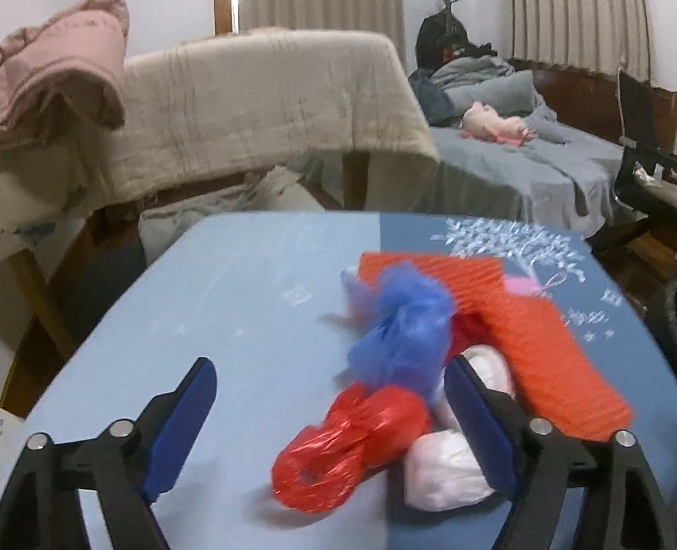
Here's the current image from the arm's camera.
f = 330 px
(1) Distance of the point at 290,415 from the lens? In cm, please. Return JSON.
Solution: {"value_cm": 20.2}
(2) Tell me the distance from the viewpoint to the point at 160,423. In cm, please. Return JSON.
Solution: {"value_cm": 7.1}
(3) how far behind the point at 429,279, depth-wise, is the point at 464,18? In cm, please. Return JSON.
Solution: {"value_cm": 215.2}
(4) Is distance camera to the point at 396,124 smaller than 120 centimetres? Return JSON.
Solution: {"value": true}
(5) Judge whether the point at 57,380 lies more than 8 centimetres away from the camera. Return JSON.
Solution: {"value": true}
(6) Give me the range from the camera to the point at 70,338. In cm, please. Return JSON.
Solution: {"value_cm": 68.0}
